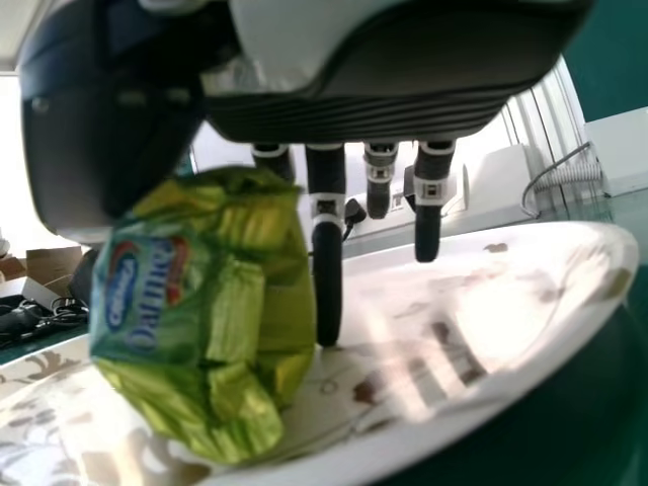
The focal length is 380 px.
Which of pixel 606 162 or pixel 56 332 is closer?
pixel 606 162

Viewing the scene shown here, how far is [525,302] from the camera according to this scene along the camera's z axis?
0.335 feet

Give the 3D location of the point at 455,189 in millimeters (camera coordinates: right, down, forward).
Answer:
(149, -73, 504)

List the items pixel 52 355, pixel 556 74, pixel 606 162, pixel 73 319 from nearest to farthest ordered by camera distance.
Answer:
pixel 52 355 → pixel 606 162 → pixel 556 74 → pixel 73 319

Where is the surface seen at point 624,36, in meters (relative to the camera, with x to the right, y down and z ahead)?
(0.385, -0.286, 0.394)

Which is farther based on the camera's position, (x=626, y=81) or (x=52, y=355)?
(x=626, y=81)

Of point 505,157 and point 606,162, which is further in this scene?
point 505,157

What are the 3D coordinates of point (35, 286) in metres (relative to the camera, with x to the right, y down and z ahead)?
(-0.759, 0.105, 0.748)

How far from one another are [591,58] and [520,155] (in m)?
0.182

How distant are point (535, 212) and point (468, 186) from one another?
10.8 centimetres

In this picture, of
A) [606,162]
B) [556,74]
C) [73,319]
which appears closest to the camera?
[606,162]

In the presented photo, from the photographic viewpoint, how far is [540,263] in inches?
5.47

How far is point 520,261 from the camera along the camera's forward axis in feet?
0.512

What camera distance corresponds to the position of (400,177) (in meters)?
0.589

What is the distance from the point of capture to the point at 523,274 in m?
0.135

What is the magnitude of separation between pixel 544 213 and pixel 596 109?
0.172m

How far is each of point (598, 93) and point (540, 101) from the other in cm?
8.7

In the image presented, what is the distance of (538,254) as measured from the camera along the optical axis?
0.494 ft

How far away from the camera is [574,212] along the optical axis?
1.280 ft

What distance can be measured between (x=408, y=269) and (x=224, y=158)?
652 millimetres

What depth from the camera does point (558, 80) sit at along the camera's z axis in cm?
46.5

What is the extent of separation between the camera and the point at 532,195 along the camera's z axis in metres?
0.429

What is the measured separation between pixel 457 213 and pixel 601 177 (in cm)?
19.3
